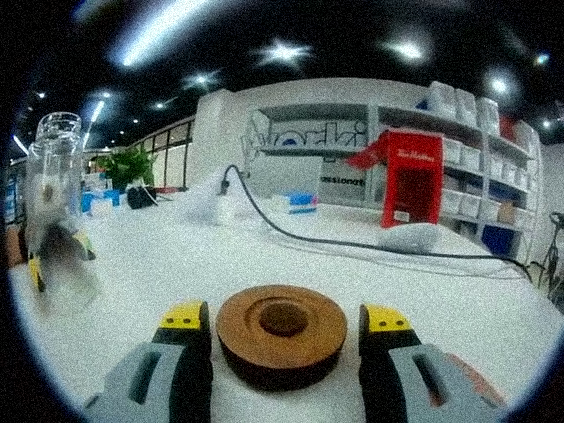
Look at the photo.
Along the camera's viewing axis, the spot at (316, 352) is 7.3 cm out.
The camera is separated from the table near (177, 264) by 19.6 cm.
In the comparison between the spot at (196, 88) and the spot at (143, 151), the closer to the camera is the spot at (143, 151).
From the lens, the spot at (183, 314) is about 7.4 cm away.
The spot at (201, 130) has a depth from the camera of 290.2 cm.
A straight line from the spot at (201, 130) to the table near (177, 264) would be 352.5 cm long.
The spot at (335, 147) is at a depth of 183.1 cm.
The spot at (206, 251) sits 25.1 cm from the camera.
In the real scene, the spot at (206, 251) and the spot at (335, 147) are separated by 186.1 cm, point to point.
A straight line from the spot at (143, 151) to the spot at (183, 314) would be 108.5 cm long.
